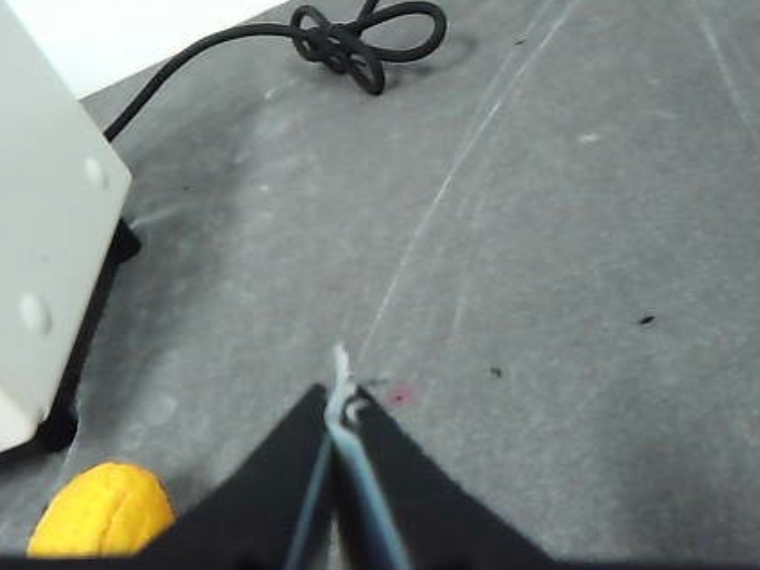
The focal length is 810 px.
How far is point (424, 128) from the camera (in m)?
0.445
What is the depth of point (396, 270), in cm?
35.6
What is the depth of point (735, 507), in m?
0.214
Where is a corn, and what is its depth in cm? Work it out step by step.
Location: (105, 513)
Edges: (44, 511), (171, 505)
Size in pixels = √((171 − 44)² + (511 − 505)²) = 127 px
Physical size ≈ 4.1 cm
Depth = focal length × physical size / size in pixels = 810 × 4.1 / 127 = 26.1 cm
